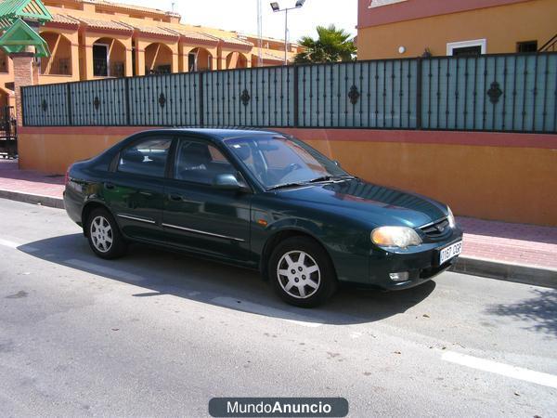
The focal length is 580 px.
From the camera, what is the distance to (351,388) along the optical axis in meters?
3.76

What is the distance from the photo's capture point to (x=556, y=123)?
8.53m

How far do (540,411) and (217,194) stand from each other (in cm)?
340

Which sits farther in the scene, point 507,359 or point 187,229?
point 187,229

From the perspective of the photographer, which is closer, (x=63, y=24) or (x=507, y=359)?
(x=507, y=359)

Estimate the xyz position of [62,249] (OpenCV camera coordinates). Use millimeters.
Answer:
(-2835, 530, 7668)

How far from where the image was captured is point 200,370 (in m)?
4.03

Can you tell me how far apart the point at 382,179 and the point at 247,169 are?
191 inches

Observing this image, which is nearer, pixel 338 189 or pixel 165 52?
pixel 338 189

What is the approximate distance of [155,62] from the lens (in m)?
38.2

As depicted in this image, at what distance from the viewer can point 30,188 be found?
43.6ft

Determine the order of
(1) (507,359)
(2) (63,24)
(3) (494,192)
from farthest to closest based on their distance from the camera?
(2) (63,24)
(3) (494,192)
(1) (507,359)

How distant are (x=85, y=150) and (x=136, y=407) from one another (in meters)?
13.0

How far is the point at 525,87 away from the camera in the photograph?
28.7 ft

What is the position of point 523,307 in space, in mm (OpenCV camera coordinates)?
(2298, 929, 5484)

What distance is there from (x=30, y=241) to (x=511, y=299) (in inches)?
247

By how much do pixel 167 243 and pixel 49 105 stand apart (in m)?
12.2

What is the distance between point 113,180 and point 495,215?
5.72 metres

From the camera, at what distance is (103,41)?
35.2m

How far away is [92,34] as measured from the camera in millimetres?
33594

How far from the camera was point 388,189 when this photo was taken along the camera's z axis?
6.00m

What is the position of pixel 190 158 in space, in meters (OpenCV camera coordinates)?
(-0.93, -0.53, 6.16)

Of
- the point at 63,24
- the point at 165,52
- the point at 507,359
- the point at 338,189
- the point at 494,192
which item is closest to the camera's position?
the point at 507,359
